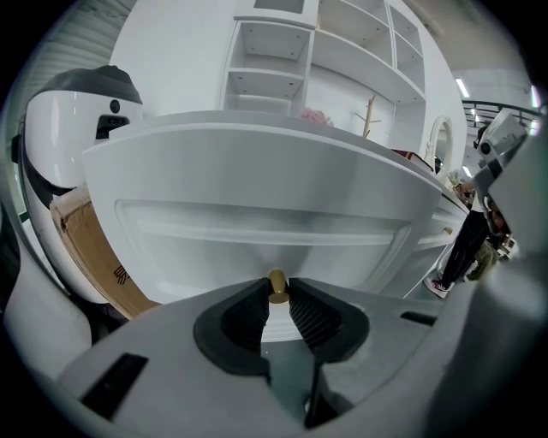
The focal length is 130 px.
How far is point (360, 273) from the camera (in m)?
0.120
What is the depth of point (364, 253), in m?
0.108
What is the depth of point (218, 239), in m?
0.090
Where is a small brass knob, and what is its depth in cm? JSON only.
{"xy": [277, 287], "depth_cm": 8.8}
